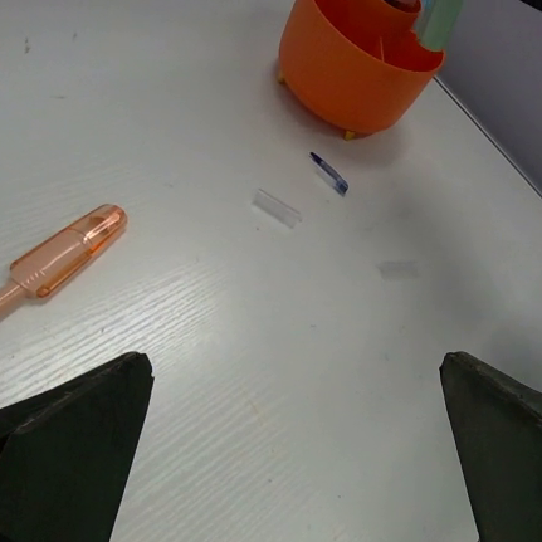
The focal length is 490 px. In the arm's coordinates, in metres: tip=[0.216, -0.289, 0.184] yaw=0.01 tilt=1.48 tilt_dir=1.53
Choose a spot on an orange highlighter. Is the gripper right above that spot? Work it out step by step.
Orange highlighter: at (57, 259)
Spot straight below the gripper: (179, 486)
Gap right in the image ≈ -0.096 m
Gap up in the image ≈ 0.122 m
Image right, in the arm's axes = (cos(yaw), sin(yaw)) = (cos(0.01), sin(0.01)) = (1.000, 0.010)
Image up, in the arm's axes = (-sin(yaw), cos(yaw)) = (-0.010, 1.000)
Move = gap right × image right + gap up × image up = -0.096 × (1.000, 0.010) + 0.122 × (-0.010, 1.000) = (-0.097, 0.121) m
Target = tip + move = (0.216, -0.289) + (-0.097, 0.121) = (0.119, -0.168) m
Length of the move = √((-0.097)² + 0.121²) = 0.155 m
Lined up (within 0.02 m)? 0.155 ≥ 0.02, so no
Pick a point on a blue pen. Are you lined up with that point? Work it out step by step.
Blue pen: at (337, 181)
Spot straight below the gripper: (179, 486)
Gap right in the image ≈ 0.105 m
Gap up in the image ≈ 0.282 m
Image right, in the arm's axes = (cos(yaw), sin(yaw)) = (cos(0.01), sin(0.01)) = (1.000, 0.010)
Image up, in the arm's axes = (-sin(yaw), cos(yaw)) = (-0.010, 1.000)
Move = gap right × image right + gap up × image up = 0.105 × (1.000, 0.010) + 0.282 × (-0.010, 1.000) = (0.102, 0.283) m
Target = tip + move = (0.216, -0.289) + (0.102, 0.283) = (0.318, -0.006) m
Length of the move = √(0.102² + 0.283²) = 0.301 m
Lined up (within 0.02 m)? 0.301 ≥ 0.02, so no
